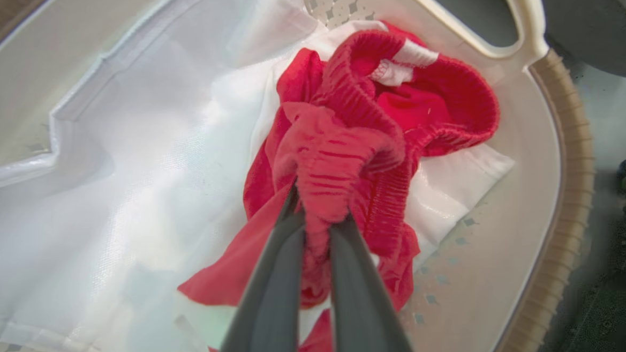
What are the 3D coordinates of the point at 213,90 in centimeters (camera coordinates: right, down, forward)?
(-7.0, -6.1, 18.0)

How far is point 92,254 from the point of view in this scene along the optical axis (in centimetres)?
15.3

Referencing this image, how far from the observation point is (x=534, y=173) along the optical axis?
0.131 metres

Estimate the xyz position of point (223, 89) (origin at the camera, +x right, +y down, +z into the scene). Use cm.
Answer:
(-6.4, -6.2, 18.3)

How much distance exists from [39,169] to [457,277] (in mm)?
222

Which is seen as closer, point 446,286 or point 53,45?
point 53,45

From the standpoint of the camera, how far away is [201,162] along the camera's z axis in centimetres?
18.1

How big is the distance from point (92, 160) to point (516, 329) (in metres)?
0.222

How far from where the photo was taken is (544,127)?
124mm

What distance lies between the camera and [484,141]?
14.6 centimetres

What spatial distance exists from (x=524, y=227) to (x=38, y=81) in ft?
0.765

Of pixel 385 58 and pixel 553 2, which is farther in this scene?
pixel 553 2

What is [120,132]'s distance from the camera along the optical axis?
0.145 metres

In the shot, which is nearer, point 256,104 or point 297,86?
point 297,86

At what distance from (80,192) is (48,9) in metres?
0.094

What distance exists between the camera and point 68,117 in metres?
0.120

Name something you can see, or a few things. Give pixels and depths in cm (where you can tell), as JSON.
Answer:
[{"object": "side handle", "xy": [520, 24], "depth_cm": 10.9}, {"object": "red garment", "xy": [340, 158]}]

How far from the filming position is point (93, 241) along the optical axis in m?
0.152
